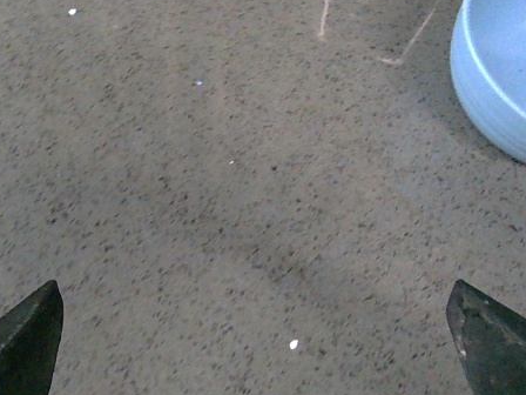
### What distance along the pointing axis separates the jaws from the blue bowl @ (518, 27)?
[A] 0.219m [B] 0.046m [C] 0.101m
[A]

### State the lateral offset of the blue bowl with respect to the gripper tips.
[A] right by 0.182m [B] left by 0.182m
[A]

### in gripper frame, up/down to the blue bowl? (in m)
up by 0.018m

